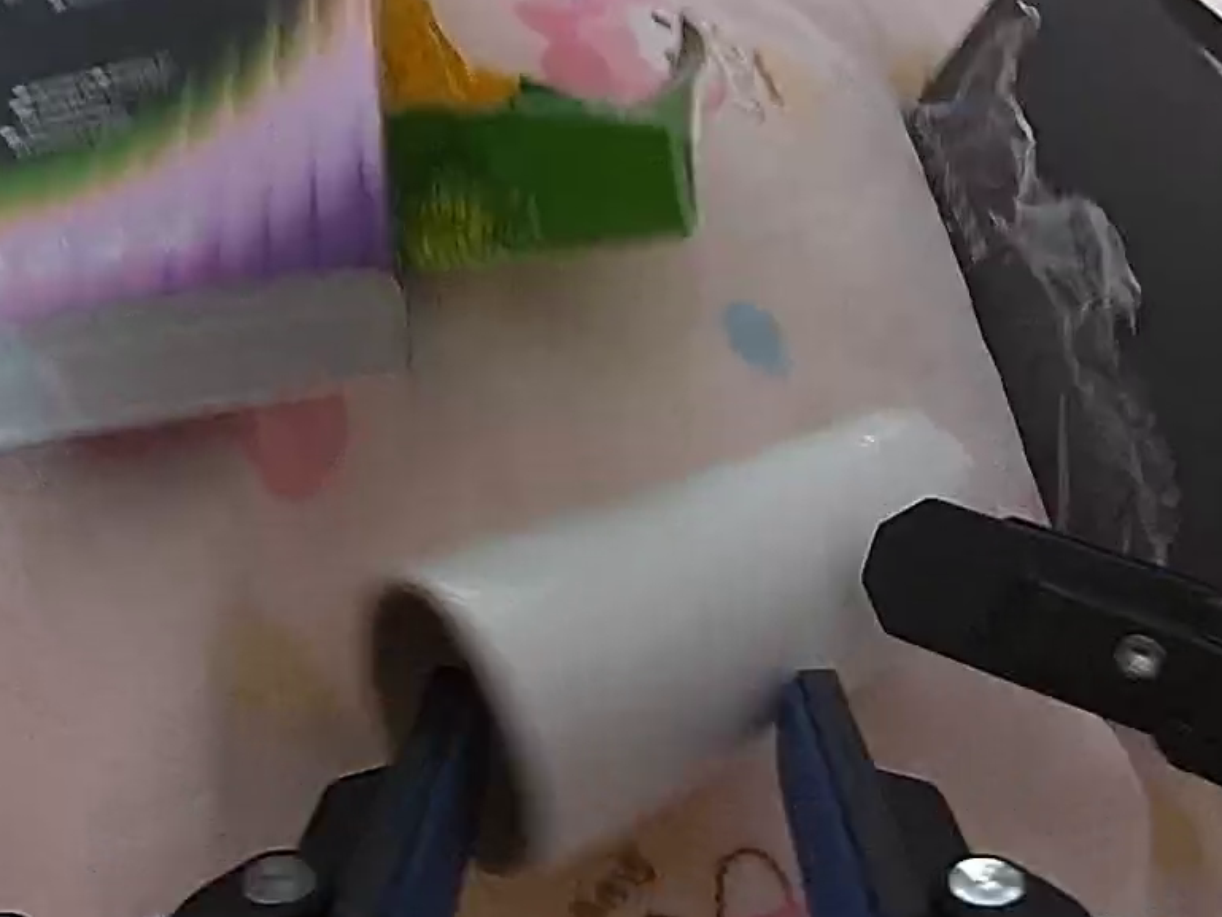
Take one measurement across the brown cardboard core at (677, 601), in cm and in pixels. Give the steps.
Physical size ≈ 3.9 cm
Opposite edges: (641, 491), (729, 755)
Size in pixels = √((729 - 641)² + (755 - 491)²) = 278 px
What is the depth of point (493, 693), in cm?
11.0
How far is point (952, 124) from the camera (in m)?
0.32
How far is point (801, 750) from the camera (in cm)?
11.1
